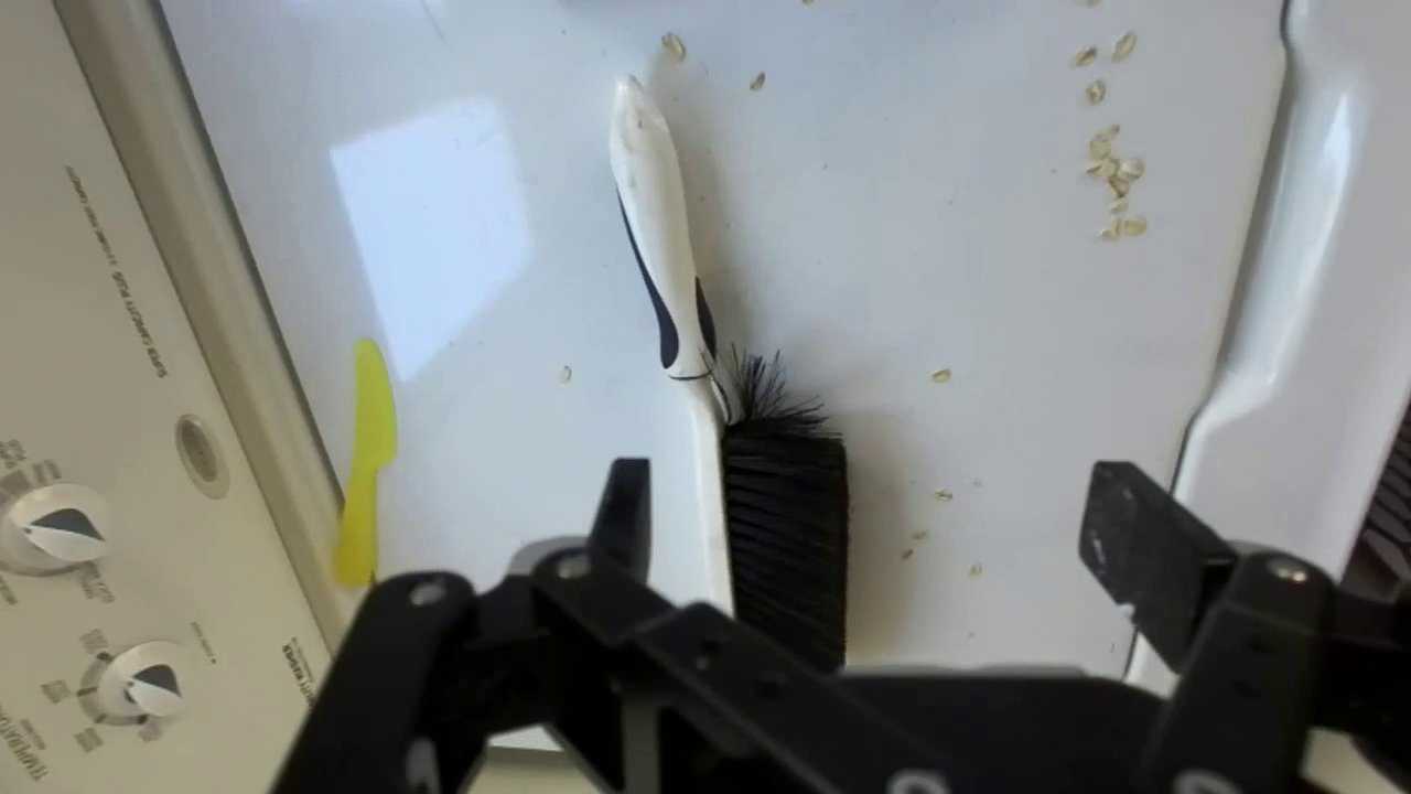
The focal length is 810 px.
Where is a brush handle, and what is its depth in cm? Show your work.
Pixel: (639, 145)
Opposite edges: (625, 76), (692, 378)
Size in pixels = √((692 - 625)² + (378 - 76)²) = 309 px
Physical size ≈ 13.0 cm
Depth = focal length · physical size / size in pixels = 810 · 13.0 / 309 = 34.1 cm
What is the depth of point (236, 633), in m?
0.433
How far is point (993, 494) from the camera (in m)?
0.386
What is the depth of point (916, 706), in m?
0.091
